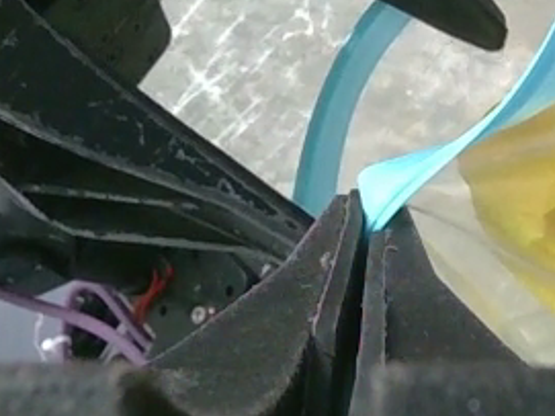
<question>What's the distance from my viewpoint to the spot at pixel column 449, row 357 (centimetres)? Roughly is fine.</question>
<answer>roughly 8 centimetres</answer>
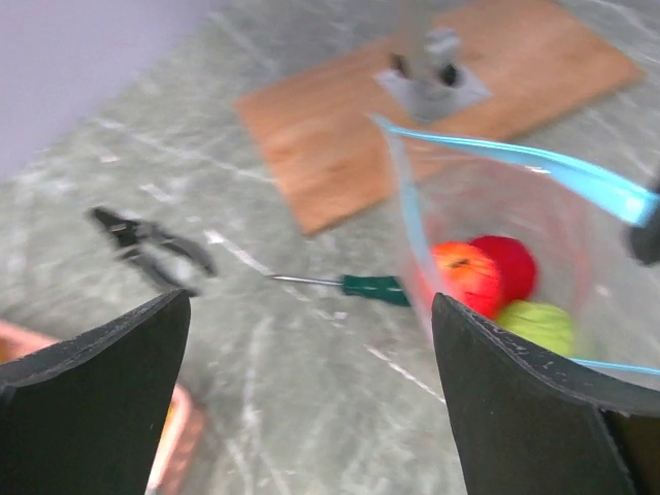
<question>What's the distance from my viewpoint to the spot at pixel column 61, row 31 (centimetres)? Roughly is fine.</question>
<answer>roughly 52 centimetres</answer>
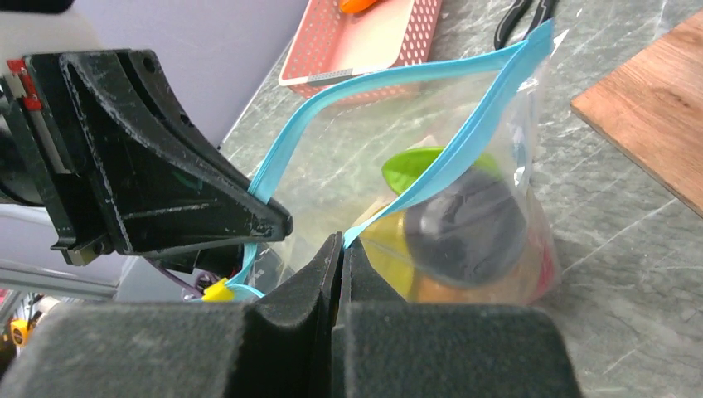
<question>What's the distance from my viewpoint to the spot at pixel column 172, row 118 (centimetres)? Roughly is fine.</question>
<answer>roughly 19 centimetres</answer>
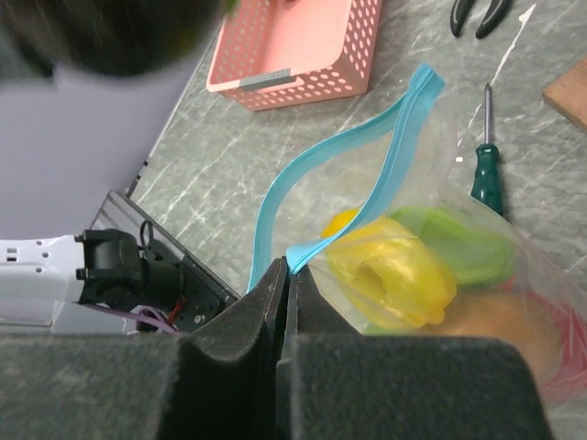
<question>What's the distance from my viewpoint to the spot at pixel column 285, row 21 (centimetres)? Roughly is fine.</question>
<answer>roughly 60 centimetres</answer>
